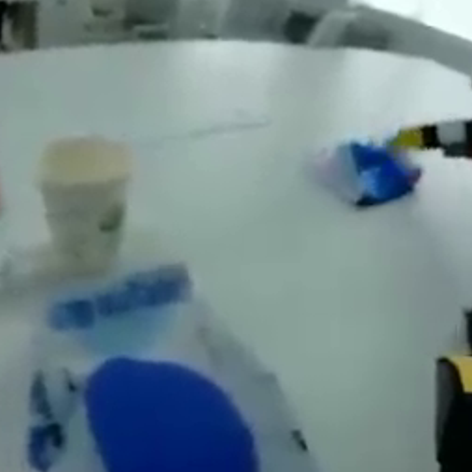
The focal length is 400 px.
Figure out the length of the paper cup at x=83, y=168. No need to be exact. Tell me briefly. Somewhere around 95 mm.
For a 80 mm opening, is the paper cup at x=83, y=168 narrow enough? yes
